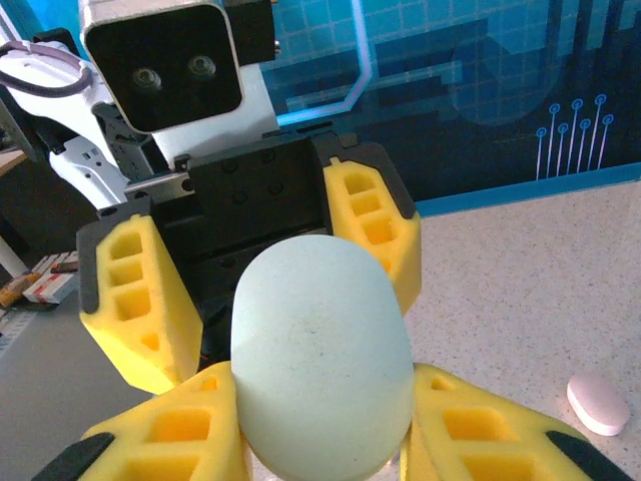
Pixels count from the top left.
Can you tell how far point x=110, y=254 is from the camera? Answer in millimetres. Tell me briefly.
Looks like 130 mm.
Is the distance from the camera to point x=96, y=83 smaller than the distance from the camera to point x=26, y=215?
yes
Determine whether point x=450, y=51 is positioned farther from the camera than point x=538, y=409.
yes
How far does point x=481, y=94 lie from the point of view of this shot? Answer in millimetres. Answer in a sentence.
It's 668 mm away.
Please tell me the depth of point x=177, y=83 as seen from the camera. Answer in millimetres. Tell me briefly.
127 mm, roughly.
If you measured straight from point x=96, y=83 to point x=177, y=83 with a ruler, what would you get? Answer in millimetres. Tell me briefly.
Estimated: 246 mm.
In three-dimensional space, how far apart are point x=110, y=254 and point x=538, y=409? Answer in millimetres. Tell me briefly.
About 439 mm apart.
